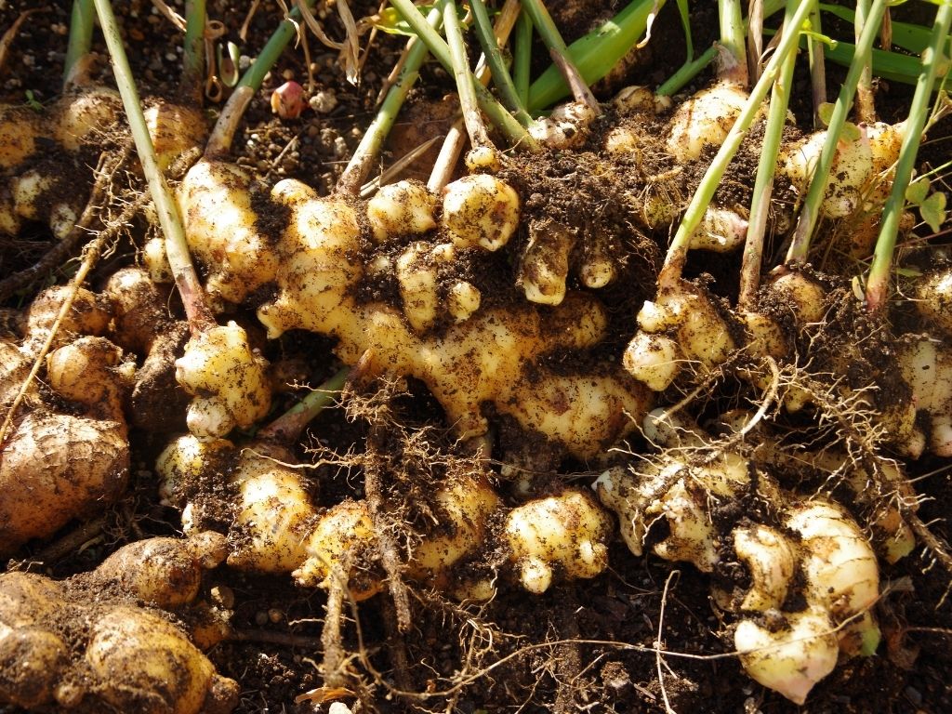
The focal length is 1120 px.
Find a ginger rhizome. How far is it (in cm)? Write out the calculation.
Location: (423, 302)
Edge pixels: (179, 191), (643, 404)
Apparent size = sqrt((643 - 179)^2 + (404 - 191)^2) = 511 px
Physical size ≈ 18.0 cm
Depth = focal length * physical size / apparent size = 1120 * 18.0 / 511 = 39.5 cm
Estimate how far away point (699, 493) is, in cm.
37.7
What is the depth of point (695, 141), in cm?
40.7
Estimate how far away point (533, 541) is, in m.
0.383
